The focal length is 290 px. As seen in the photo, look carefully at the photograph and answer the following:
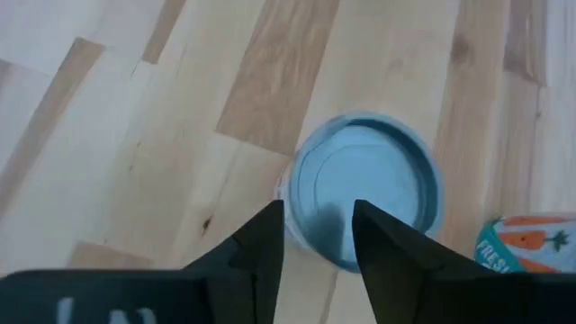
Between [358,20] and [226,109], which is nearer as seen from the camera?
[226,109]

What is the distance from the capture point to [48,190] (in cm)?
13.7

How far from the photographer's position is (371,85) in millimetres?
179

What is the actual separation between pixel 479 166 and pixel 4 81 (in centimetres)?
26.3

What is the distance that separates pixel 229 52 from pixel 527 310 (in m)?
0.166

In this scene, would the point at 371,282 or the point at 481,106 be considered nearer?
the point at 371,282

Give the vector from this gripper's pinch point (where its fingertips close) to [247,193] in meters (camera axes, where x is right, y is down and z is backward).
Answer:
(-0.033, -0.003, -0.044)

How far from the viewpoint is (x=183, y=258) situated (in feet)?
0.465

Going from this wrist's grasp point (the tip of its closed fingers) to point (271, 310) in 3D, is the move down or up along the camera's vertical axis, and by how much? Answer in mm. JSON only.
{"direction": "down", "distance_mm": 21}

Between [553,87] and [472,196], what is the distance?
0.356ft

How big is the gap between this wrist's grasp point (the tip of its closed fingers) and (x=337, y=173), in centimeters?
4.2

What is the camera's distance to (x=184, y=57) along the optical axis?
16.1 cm

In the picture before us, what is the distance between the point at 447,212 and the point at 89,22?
22.6 cm

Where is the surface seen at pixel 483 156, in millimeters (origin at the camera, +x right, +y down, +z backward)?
(121, -5, -184)

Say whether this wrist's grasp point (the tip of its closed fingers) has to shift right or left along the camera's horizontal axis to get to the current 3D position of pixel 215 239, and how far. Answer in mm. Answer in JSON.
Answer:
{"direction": "left", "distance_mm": 48}

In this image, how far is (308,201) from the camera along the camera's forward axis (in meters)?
0.144

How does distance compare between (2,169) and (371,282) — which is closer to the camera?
(371,282)

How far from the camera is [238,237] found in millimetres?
75

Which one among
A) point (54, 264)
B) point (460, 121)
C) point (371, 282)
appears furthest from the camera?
point (460, 121)

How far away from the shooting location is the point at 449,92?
0.188 m

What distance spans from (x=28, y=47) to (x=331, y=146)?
0.526 ft

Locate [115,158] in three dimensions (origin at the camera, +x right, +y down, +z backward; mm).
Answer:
(-87, -3, -145)

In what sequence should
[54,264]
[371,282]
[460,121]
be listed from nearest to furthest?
[371,282] < [54,264] < [460,121]

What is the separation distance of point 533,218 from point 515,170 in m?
0.039

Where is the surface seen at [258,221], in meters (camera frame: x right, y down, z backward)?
(-0.009, 0.017, -0.085)

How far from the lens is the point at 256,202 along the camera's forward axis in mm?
153

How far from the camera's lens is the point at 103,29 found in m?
0.156
